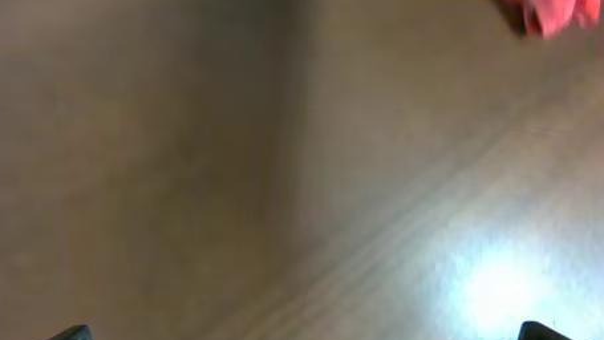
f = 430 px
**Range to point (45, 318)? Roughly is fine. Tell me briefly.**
The scene depth at point (45, 318) is 25 centimetres.

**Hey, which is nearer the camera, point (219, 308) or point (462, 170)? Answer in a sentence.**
Between point (219, 308) and point (462, 170), the lens is nearest to point (219, 308).

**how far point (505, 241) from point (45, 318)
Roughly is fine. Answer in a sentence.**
Point (45, 318) lies at a distance from point (505, 241) of about 36 centimetres.

